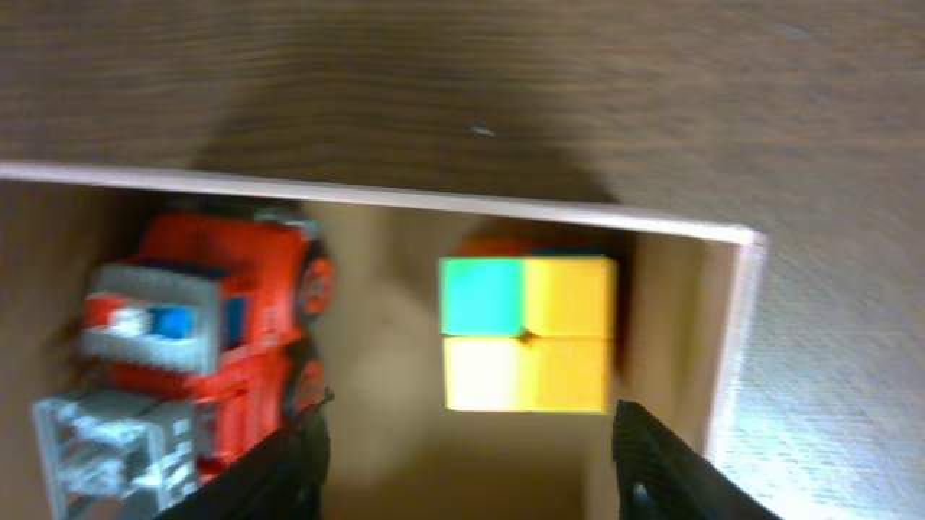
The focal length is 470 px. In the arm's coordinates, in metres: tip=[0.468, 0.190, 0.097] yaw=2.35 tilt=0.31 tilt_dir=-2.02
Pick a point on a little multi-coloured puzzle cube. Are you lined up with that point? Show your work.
Little multi-coloured puzzle cube: at (528, 305)
Where the gripper would land: (476, 348)
Gap right in the picture ≈ 0.015 m
Gap up in the picture ≈ 0.014 m
Picture right, in the arm's axes = (cos(yaw), sin(yaw)) = (cos(2.35), sin(2.35)) = (-0.703, 0.711)
Picture up, in the arm's axes = (-sin(yaw), cos(yaw)) = (-0.711, -0.703)
Move = gap right × picture right + gap up × picture up = 0.015 × (-0.703, 0.711) + 0.014 × (-0.711, -0.703) = (-0.020, 0.001) m
New position = tip + move = (0.468, 0.190) + (-0.020, 0.001) = (0.448, 0.191) m
Length of the move = √((-0.020)² + 0.001²) = 0.02002 m
Lined up (within 0.02 m)? 0.02002 ≥ 0.02, so no
